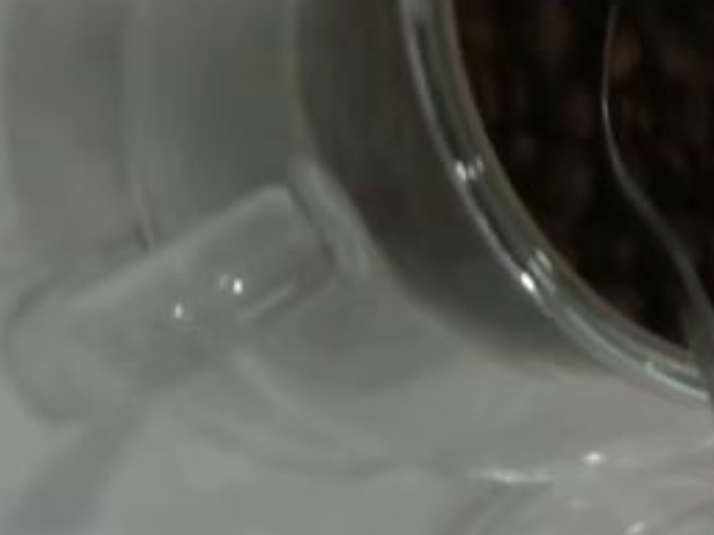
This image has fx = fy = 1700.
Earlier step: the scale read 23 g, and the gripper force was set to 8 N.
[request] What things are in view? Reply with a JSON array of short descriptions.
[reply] ["round clear container with dark brown contents", "clear cylindrical piece", "thin curved strip", "shiny clear material", "pale grey surface"]
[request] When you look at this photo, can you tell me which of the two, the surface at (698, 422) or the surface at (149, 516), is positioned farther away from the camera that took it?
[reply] surface at (698, 422)
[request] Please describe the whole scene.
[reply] A round, clear container with a shiny rim holds something dark brown, and a thin curved strip crosses in front of it. A clear cylindrical piece sits beside it, against a pale grey background. More shiny, see-through material shows near the bottom right.
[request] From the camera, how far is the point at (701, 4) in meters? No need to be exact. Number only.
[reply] 0.20
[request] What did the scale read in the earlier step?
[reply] 23 g
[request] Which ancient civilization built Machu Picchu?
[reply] The Inca
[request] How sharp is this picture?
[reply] Blurry and soft overall
